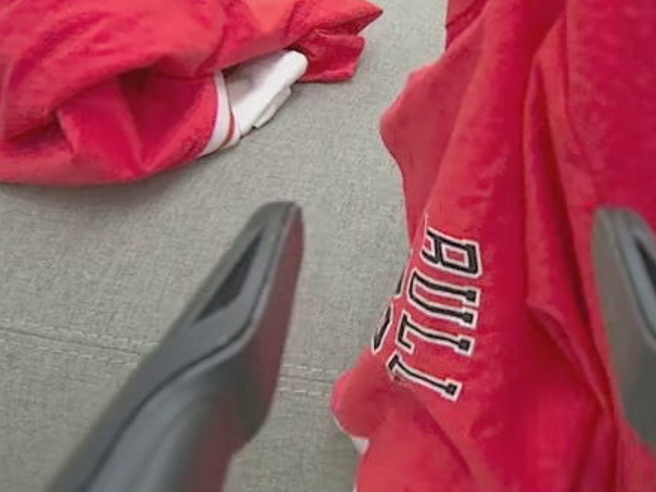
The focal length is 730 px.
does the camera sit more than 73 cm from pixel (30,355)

Nope.

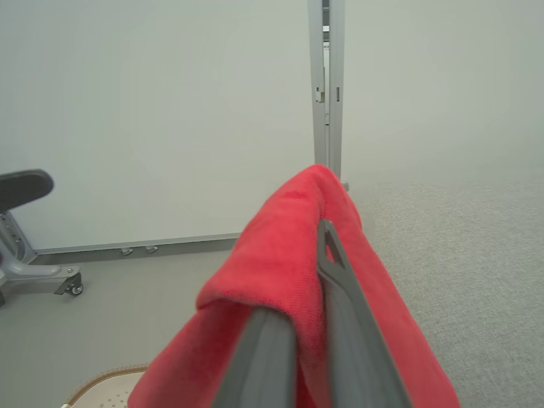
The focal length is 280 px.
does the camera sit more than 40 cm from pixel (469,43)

Yep.

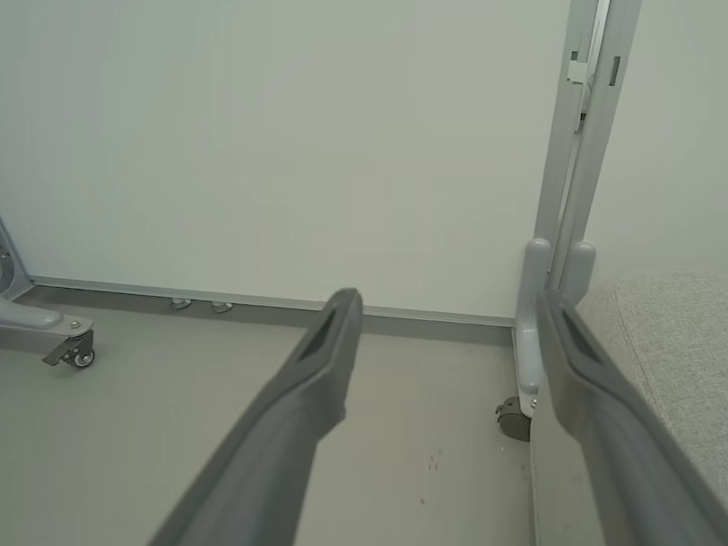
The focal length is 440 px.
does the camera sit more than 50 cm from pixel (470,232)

Yep.

